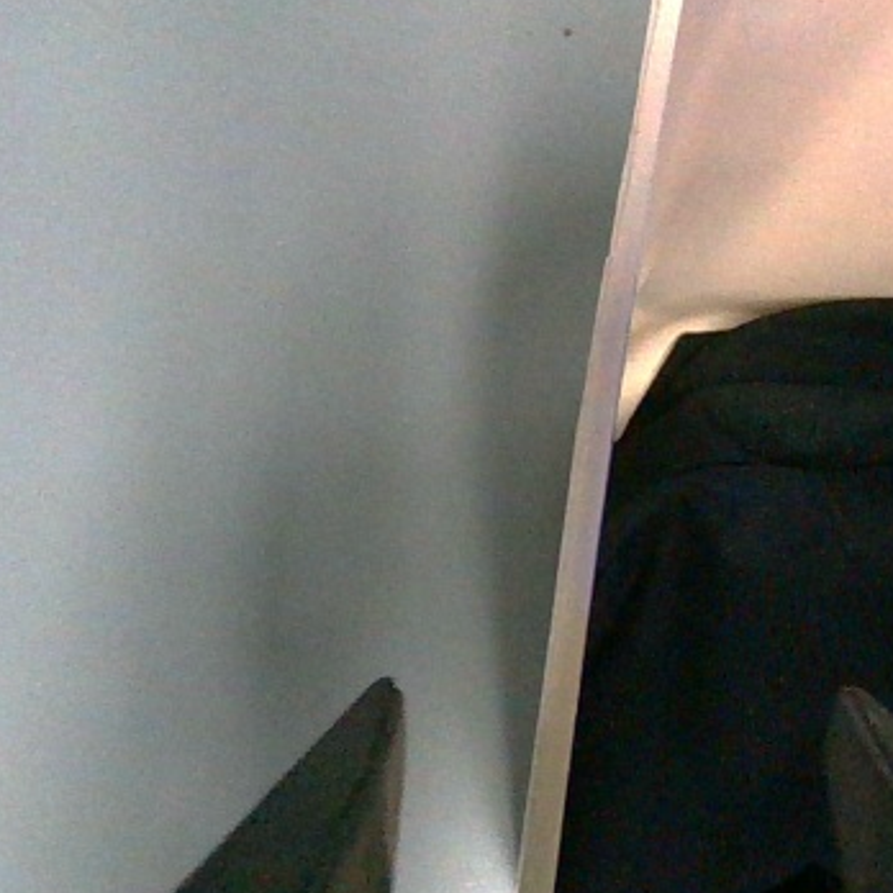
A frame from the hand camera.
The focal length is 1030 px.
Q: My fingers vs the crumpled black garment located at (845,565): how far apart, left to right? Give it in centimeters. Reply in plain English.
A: From here, 7.9 centimeters right.
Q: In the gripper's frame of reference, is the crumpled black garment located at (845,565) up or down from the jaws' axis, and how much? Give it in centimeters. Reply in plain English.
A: Move the gripper 7.8 centimeters down.
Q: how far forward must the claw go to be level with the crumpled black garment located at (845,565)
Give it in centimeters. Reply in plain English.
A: 15.2 centimeters in the pointing direction.
